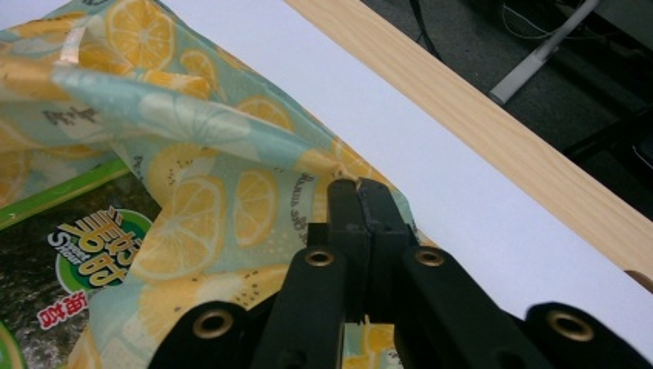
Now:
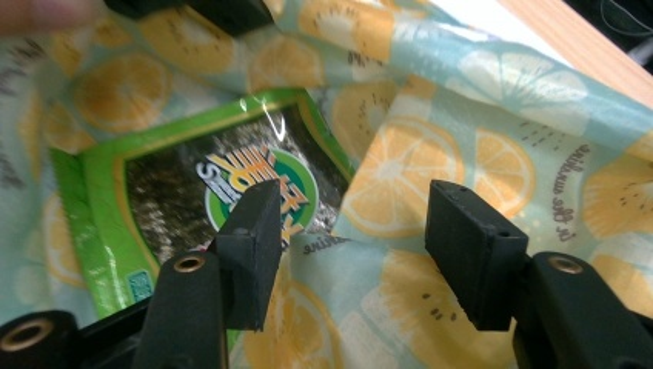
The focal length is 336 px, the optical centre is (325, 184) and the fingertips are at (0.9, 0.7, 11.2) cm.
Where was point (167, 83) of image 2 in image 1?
[25, 163]
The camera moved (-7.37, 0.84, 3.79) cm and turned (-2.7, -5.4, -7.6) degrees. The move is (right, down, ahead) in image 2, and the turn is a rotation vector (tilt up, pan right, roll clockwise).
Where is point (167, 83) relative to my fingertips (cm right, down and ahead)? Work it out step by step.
Same point in image 1: (25, 163)
Lens distortion: small
Without the rotation = (25, 163) rotated by (2.7, 5.4, 7.6) degrees = (82, 114)
Disparity in x = 82 − 167 = -85 px
Pixels from centre = 82 − 325 = -243 px
Depth = (focal length × move right − pixels from centre × move ahead) ÷ disparity = (336 × (-7.37) − (-243) × 3.79) ÷ (-85) = (-2476.32 − (-920.97)) ÷ (-85) = -1555.35 ÷ (-85) = 18.3 cm
Right of the camera ≈ -8.8 cm
Down from the camera ≈ -5.5 cm
From the fingertips = (right, down, depth) − fingertips = (-8.8, -5.5, 18.3) − (0.9, 0.7, 11.2) = (-9.7, -6.2, 7.1) cm
Between the fingers? no
